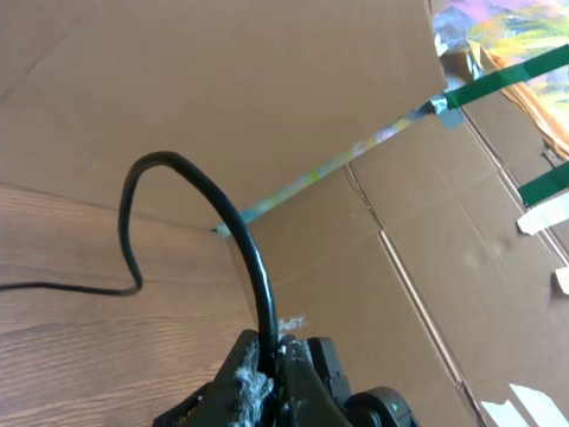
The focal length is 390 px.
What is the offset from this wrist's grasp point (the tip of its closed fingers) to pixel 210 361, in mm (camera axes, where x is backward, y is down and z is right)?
(-777, 303, -166)

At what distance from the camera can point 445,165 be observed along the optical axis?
0.957 metres

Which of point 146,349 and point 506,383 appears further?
point 506,383

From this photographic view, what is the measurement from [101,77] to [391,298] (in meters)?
0.778

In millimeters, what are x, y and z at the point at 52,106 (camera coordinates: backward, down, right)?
(-563, -161, -347)

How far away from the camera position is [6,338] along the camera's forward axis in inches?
21.08

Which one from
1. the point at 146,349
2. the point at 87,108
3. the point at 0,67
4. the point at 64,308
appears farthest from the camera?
the point at 146,349

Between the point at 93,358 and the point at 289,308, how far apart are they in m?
0.555

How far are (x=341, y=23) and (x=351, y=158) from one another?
0.468 meters

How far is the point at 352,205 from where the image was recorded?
3.416 feet

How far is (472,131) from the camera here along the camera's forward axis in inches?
37.15

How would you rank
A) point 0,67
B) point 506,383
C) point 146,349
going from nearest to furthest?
point 0,67 < point 146,349 < point 506,383

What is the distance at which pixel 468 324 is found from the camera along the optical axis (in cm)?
86.7

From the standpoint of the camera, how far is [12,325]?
21.68 inches

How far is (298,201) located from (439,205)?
38.0cm

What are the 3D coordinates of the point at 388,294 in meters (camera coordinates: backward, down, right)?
(-0.956, 0.200, 0.255)

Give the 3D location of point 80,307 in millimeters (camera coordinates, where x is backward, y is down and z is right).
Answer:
(-661, 165, -358)

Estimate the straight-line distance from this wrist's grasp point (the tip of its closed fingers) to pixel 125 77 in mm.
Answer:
584

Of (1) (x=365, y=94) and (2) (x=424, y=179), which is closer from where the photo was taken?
(1) (x=365, y=94)

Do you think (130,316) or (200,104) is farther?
(130,316)

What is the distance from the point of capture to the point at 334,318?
1008 mm

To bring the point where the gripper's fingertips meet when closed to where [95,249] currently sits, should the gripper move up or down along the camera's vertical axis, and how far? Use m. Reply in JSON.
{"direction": "down", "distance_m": 0.038}

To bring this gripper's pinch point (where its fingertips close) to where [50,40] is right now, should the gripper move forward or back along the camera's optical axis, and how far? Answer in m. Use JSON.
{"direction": "forward", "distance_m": 0.384}

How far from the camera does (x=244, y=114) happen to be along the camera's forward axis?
75.5 cm

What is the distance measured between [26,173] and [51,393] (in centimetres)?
36.9

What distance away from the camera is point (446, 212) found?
3.064ft

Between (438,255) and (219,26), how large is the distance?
0.695 m
